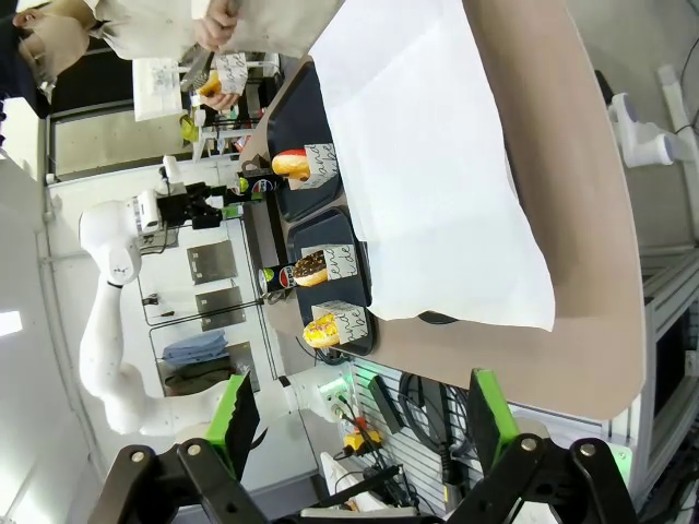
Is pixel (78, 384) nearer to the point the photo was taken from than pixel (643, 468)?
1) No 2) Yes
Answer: 1
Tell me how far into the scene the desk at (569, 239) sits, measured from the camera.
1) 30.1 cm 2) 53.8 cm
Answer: 1
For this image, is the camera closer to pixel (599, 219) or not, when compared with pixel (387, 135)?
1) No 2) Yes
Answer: 2
